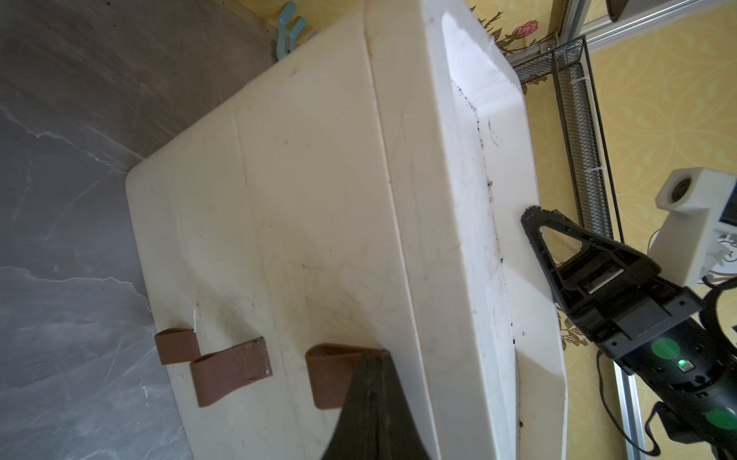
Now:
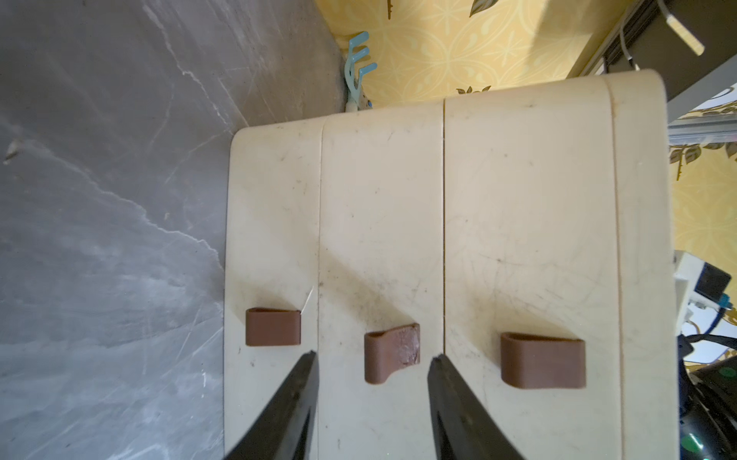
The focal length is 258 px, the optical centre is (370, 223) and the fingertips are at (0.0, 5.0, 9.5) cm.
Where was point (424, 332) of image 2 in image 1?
[269, 345]
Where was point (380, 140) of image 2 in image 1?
[198, 153]
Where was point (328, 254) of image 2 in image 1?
[195, 276]
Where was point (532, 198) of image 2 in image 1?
[314, 188]
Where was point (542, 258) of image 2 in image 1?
[337, 259]
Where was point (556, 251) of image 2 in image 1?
[347, 248]
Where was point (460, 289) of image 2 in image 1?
[281, 300]
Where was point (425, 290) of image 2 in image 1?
[259, 304]
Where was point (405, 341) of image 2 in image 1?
[247, 357]
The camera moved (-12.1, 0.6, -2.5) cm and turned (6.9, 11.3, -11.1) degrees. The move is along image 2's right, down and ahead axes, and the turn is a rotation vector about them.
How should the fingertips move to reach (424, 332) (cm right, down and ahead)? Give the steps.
Match in image 1: (269, 345)
Lens distortion: small
Corrected for the turn = (269, 345) rotated by (-6.9, -11.3, 11.1) degrees = (164, 371)
Parallax in x = 164 - 424 = -260 px
Pixels from centre = 164 - 370 = -206 px
Depth = (focal length * move right - pixels from centre * move ahead) / parallax = (258 * (-12.1) - (-206) * (-2.5)) / (-260) = (-3121.8 - 515) / (-260) = -3636.8 / (-260) = 14.0 cm
Right of the camera ~ 2.9 cm
Down from the camera ~ 5.6 cm
Offset = (right, down, depth) - fingertips = (2.9, 5.6, 14.0) - (0.0, 5.0, 9.5) = (2.9, 0.6, 4.5) cm
Would closing now pinch that exact spot? no
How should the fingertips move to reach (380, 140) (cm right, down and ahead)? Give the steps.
Match in image 1: (198, 153)
Lens distortion: small
Corrected for the turn = (198, 153) rotated by (-6.9, -11.3, 11.1) degrees = (138, 136)
Parallax in x = 138 - 380 = -242 px
Pixels from centre = 138 - 370 = -232 px
Depth = (focal length * move right - pixels from centre * move ahead) / parallax = (258 * (-12.1) - (-232) * (-2.5)) / (-242) = (-3121.8 - 580) / (-242) = -3701.8 / (-242) = 15.3 cm
Right of the camera ~ 0.6 cm
Down from the camera ~ -4.6 cm
Offset = (right, down, depth) - fingertips = (0.6, -4.6, 15.3) - (0.0, 5.0, 9.5) = (0.6, -9.6, 5.8) cm
Would closing now pinch that exact spot? no
